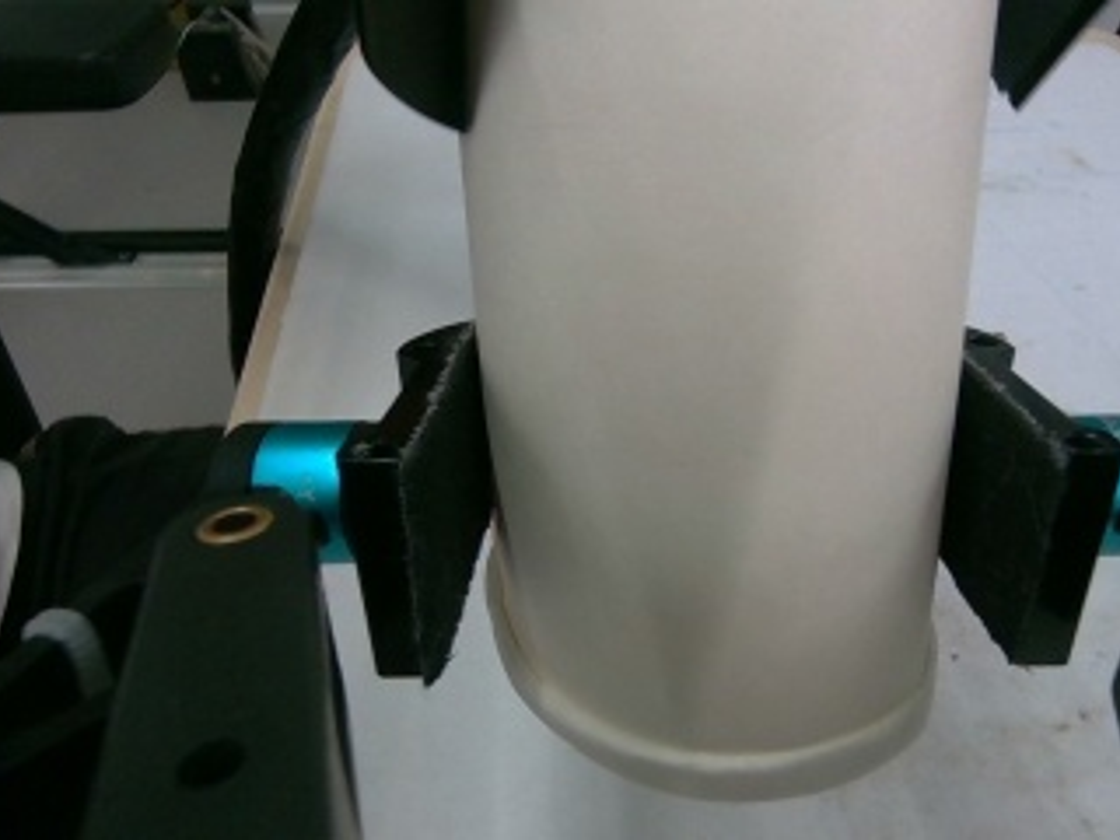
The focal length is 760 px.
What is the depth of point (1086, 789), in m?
0.166
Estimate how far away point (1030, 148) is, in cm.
40.1
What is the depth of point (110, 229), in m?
1.464
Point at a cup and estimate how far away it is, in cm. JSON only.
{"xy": [719, 351], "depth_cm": 7.4}
